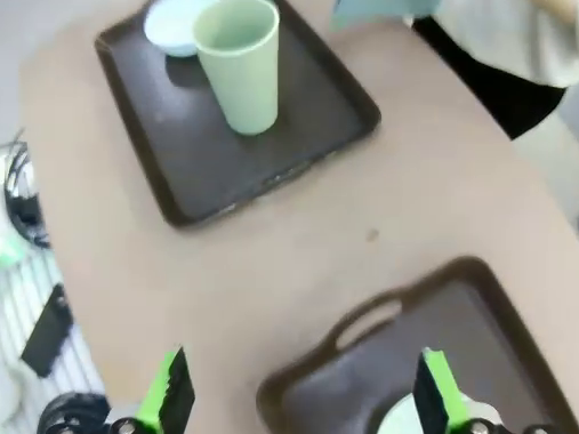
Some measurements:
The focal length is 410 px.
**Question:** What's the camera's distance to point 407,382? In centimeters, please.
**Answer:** 39.6

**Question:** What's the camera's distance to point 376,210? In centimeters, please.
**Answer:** 46.6

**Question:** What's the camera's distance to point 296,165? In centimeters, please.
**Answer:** 48.7

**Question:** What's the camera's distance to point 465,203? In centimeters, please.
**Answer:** 46.4

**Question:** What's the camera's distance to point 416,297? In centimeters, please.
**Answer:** 42.0

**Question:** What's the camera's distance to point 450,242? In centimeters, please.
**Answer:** 44.8

